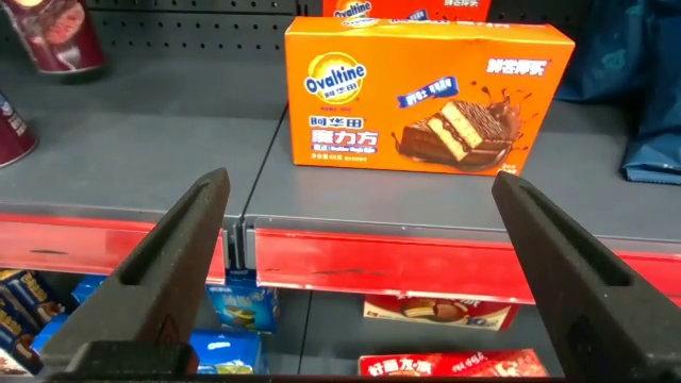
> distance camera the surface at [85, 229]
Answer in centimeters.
24.2 cm.
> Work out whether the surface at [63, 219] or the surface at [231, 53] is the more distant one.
The surface at [231, 53].
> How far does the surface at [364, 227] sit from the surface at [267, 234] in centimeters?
6.6 cm.
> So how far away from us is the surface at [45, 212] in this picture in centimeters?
24.4 cm.
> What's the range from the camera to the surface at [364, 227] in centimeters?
23.6 cm.
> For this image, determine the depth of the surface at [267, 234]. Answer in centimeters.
23.9 cm.
